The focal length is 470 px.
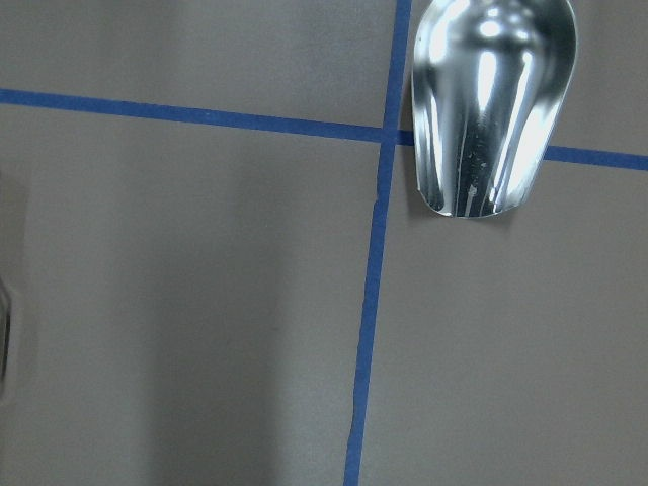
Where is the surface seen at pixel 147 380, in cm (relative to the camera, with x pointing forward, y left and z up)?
(31.9, 12.1, -9.5)

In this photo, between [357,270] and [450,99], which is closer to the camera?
[450,99]

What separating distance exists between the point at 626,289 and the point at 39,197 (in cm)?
40.4

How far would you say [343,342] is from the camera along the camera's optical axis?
0.319 meters

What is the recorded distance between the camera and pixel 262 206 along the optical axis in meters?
0.318

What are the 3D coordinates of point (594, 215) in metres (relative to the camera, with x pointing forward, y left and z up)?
(0.318, -0.183, 0.018)

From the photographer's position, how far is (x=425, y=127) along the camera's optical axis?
299 millimetres

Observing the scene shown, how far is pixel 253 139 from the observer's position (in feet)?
1.043

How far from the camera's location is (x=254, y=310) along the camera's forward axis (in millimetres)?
319

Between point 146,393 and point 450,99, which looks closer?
point 450,99

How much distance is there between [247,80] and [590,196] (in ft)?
0.808

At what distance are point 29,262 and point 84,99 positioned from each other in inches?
4.61

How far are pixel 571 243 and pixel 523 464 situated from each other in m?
0.154

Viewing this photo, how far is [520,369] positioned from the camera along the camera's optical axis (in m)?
0.319

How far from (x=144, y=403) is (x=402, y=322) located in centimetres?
18.4

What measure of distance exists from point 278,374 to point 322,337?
39mm

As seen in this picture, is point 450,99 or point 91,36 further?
point 91,36

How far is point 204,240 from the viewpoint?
31.8cm

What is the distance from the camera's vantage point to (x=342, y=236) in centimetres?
31.8

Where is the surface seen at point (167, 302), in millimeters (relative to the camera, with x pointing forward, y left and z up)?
(319, 107, -41)

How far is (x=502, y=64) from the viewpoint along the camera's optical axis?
281 mm
